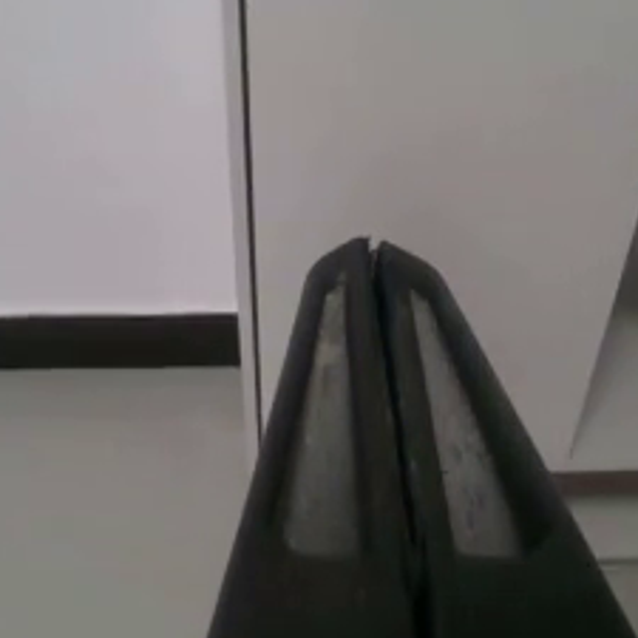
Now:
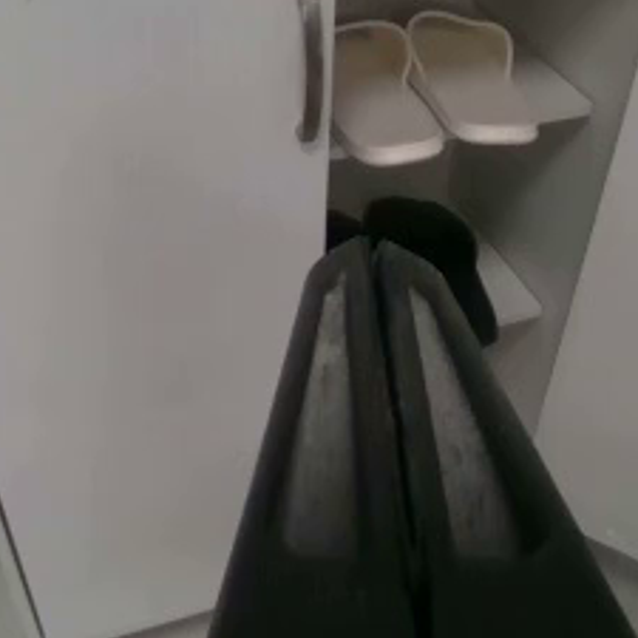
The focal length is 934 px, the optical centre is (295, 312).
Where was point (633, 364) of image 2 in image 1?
out of view
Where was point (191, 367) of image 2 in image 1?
[513, 127]
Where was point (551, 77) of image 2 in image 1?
out of view
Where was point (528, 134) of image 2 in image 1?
out of view
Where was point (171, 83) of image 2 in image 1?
out of view
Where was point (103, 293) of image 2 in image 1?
out of view
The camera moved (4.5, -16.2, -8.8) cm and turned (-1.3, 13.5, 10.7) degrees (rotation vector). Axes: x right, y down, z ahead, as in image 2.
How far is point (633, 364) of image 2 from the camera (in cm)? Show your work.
Match in image 1: out of view, so can't triangulate
Depth ≈ 74.2 cm
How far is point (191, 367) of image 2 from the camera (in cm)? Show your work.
Match in image 1: (513, 127)
Lens distortion: small
With the camera's turn undone = (513, 127) rotated by (1.3, -13.5, -10.7) degrees = (252, 93)
Disparity in y = 93 - 367 = -274 px
Pixels from centre = 93 - 312 = -219 px
Depth = (focal length * move down - pixels from centre * move ahead) / disparity = (934 * (-16.2) - (-219) * (-8.8)) / (-274) = (-15130.8 - 1927.2) / (-274) = -17058 / (-274) = 62.3 cm
